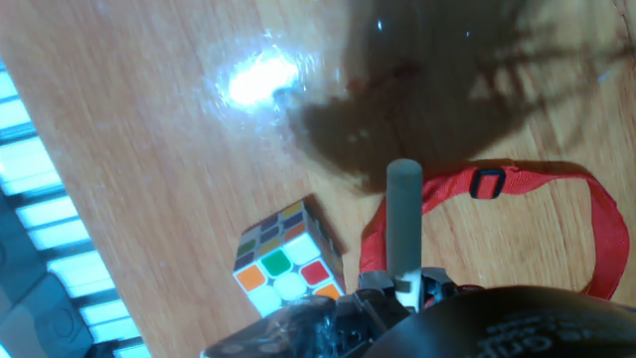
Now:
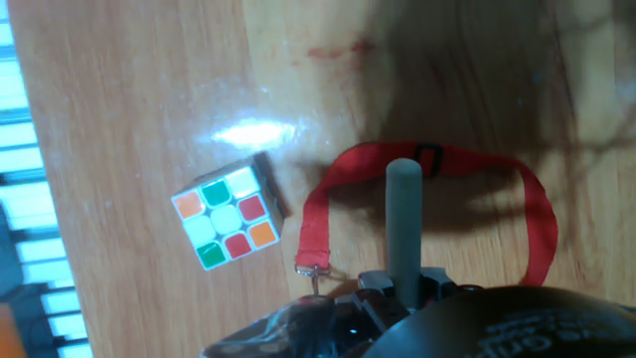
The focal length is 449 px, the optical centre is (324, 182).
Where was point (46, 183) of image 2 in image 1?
[96, 251]
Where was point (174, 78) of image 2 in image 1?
[207, 132]
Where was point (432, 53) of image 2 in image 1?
[486, 66]
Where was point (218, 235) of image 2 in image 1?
[283, 301]
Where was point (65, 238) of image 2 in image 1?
[125, 300]
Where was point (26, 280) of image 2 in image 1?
[95, 341]
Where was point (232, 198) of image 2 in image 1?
[293, 266]
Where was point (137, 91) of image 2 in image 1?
[171, 152]
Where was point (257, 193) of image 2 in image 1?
[318, 258]
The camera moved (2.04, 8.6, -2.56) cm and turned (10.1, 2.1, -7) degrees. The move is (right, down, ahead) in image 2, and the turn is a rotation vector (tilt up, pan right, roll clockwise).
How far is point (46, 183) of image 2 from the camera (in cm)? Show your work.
In image 1: (96, 251)
Lens distortion: small
With the camera's turn undone = (96, 251) rotated by (-10.1, -2.1, 7) degrees = (53, 306)
Parallax in y = 306 - 183 = 123 px
Pixels from centre = 306 - 182 = 124 px
Depth = (focal length · move down - pixels from centre · move ahead) / parallax = (449 · 8.6 - 124 · (-2.56)) / 123 = (3861.4 - (-317.44)) / 123 = 4178.84 / 123 = 34.0 cm
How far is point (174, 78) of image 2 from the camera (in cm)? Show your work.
In image 1: (207, 132)
Lens distortion: small
With the camera's turn undone = (207, 132) rotated by (-10.1, -2.1, 7) degrees = (192, 196)
Parallax in y = 196 - 78 = 118 px
Pixels from centre = 196 - 182 = 14 px
Depth = (focal length · move down - pixels from centre · move ahead) / parallax = (449 · 8.6 - 14 · (-2.56)) / 118 = (3861.4 - (-35.84)) / 118 = 3897.24 / 118 = 33.0 cm
